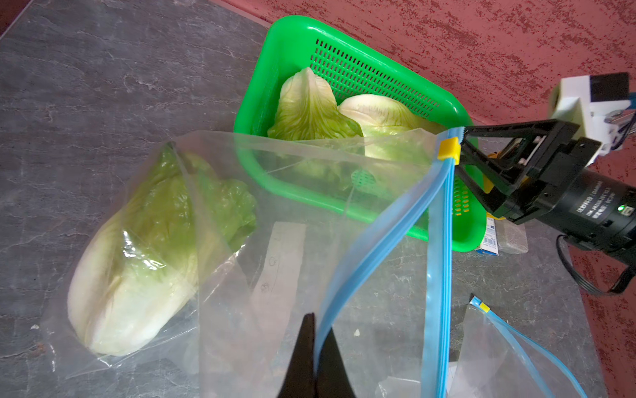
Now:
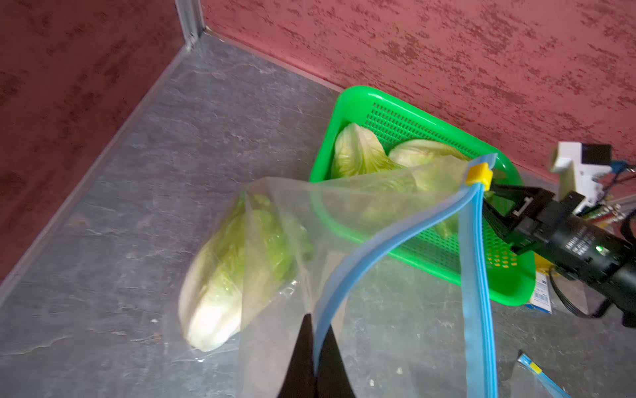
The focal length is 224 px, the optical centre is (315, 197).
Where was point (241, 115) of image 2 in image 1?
[151, 57]
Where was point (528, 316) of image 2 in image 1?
[479, 261]
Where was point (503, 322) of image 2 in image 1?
[456, 270]
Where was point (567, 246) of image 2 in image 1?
moved
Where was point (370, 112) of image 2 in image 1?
[314, 53]
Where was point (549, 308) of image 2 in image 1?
[496, 251]
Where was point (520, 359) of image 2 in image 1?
[471, 302]
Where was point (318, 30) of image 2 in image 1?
out of view
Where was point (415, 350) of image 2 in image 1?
[373, 309]
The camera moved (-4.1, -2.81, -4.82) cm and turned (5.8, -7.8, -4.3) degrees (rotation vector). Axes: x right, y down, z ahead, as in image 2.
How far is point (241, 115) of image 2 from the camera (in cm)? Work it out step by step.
Match in image 1: (151, 57)
Lens distortion: small, but non-square pixels can throw off triangulation
Depth by eye ≈ 42.5 cm
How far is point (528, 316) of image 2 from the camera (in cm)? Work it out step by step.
Match in image 1: (479, 261)
Lens distortion: small, but non-square pixels can throw off triangulation
Depth by eye ≈ 43.0 cm
